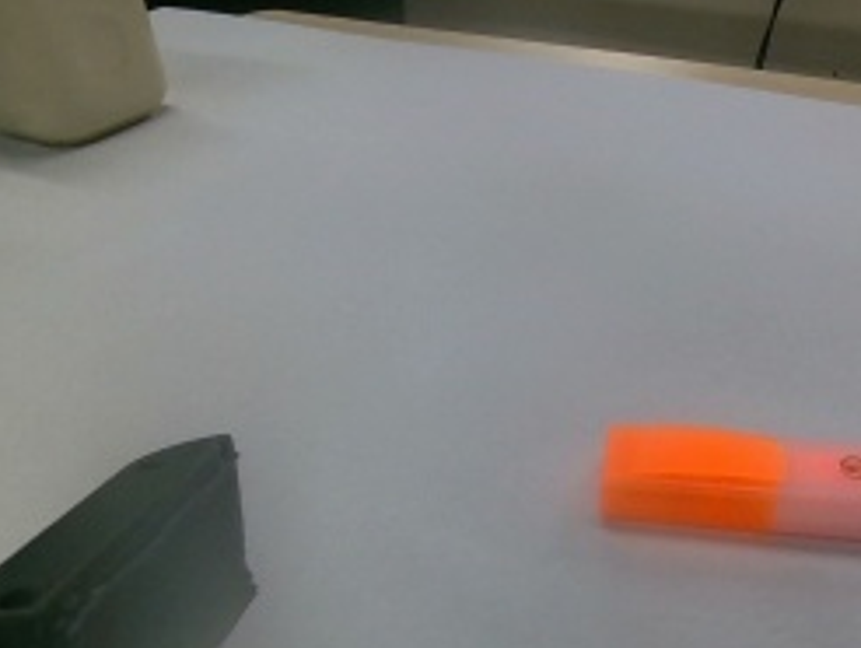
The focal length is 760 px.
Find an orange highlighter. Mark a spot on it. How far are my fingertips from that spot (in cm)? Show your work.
Where the fingertips would meet: pixel (569, 474), depth ≈ 11.2 cm
Orange highlighter: pixel (694, 478), depth ≈ 17.3 cm
Ahead = object depth - fingertip depth = 17.3 - 11.2 = 6.1 cm
Right of the fingertips ≈ 3.4 cm
Down from the fingertips ≈ 0.5 cm
Total distance = √(ahead² + right² + down²) = √(6.1² + 3.4² + 0.5²) = 7.0 cm
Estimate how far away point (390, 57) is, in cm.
47.2
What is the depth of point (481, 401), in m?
0.217
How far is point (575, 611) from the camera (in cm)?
16.4
